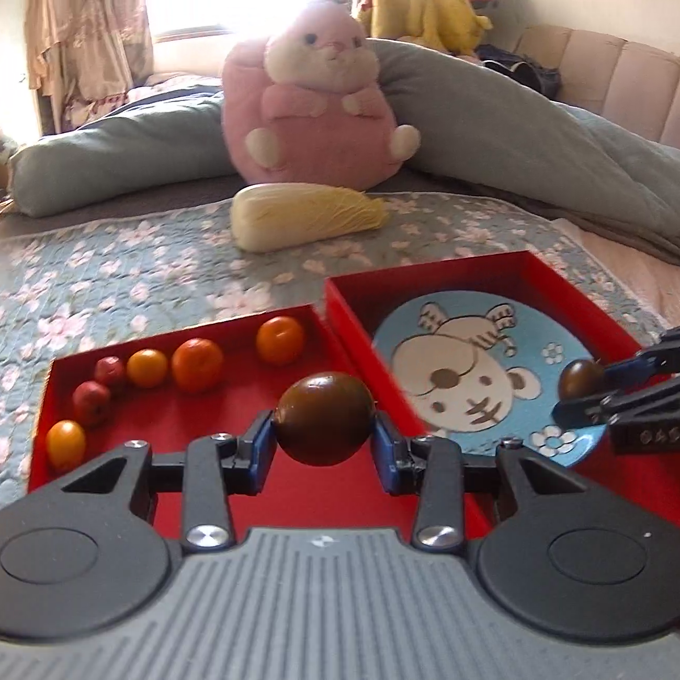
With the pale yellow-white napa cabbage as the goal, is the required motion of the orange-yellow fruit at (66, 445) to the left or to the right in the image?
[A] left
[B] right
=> B
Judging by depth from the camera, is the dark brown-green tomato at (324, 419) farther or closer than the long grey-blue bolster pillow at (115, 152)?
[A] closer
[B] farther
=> A
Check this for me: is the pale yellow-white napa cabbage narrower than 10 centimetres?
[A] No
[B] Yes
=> B
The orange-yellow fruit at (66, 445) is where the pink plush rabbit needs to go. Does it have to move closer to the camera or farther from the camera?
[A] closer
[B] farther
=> A
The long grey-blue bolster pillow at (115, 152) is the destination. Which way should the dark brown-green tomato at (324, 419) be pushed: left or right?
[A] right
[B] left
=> B
